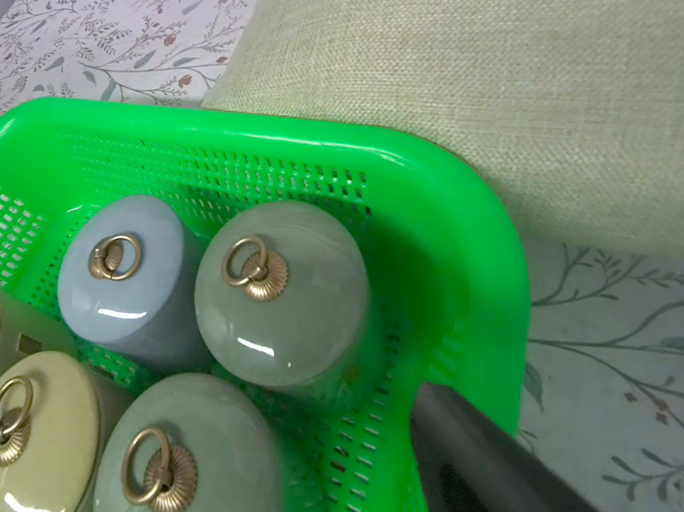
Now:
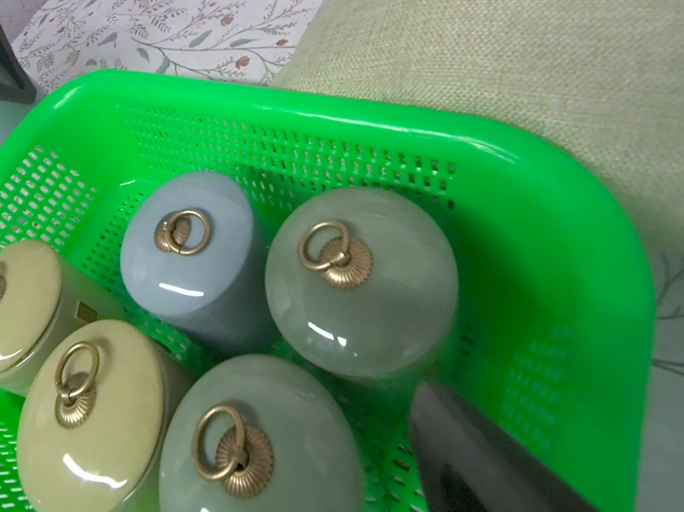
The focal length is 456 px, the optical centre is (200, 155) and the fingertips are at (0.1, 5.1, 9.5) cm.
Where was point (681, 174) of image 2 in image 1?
[554, 171]
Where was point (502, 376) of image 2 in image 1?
[424, 370]
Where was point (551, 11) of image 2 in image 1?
[436, 27]
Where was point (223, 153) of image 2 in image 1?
[161, 173]
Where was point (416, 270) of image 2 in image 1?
[333, 277]
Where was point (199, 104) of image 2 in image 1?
[133, 128]
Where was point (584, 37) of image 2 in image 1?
[465, 50]
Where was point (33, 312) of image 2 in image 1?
out of view
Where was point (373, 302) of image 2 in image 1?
[293, 311]
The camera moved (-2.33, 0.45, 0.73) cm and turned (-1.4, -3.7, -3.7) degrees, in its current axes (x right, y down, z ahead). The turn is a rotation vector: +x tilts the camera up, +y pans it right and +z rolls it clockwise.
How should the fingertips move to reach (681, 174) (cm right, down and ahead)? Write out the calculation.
In image 1: (554, 171)
Lens distortion: small
Corrected for the turn = (554, 171) rotated by (1.4, 3.7, 3.7) degrees = (602, 185)
Parallax in x = 602 - 681 = -79 px
Pixels from centre = 602 - 200 = 402 px
Depth = (focal length × move right - pixels from centre × move ahead) / parallax = (456 × (-2.33) - 402 × 0.73) / (-79) = (-1062.48 - 293.46) / (-79) = -1355.94 / (-79) = 17.2 cm
Right of the camera = (x - centre x) × depth / focal length = (681 - 200) × 17.2 / 456 = 18.1 cm
Down from the camera = (y - centre y) × depth / focal length = (174 - 155) × 17.2 / 456 = 0.7 cm
Offset = (right, down, depth) - fingertips = (18.1, 0.7, 17.2) - (0.1, 5.1, 9.5) = (18.0, -4.4, 7.7) cm
Would the fingertips close on that exact spot? no
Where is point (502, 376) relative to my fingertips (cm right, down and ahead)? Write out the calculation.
In image 1: (424, 370)
Lens distortion: small
Corrected for the turn = (424, 370) rotated by (1.4, 3.7, 3.7) degrees = (444, 379)
Parallax in x = 444 - 502 = -58 px
Pixels from centre = 444 - 200 = 244 px
Depth = (focal length × move right - pixels from centre × move ahead) / parallax = (456 × (-2.33) - 244 × 0.73) / (-58) = (-1062.48 - 178.12) / (-58) = -1240.6 / (-58) = 21.4 cm
Right of the camera ≈ 14.2 cm
Down from the camera ≈ 9.7 cm
Offset = (right, down, depth) - fingertips = (14.2, 9.7, 21.4) - (0.1, 5.1, 9.5) = (14.1, 4.6, 11.9) cm
Would the fingertips close on that exact spot? no
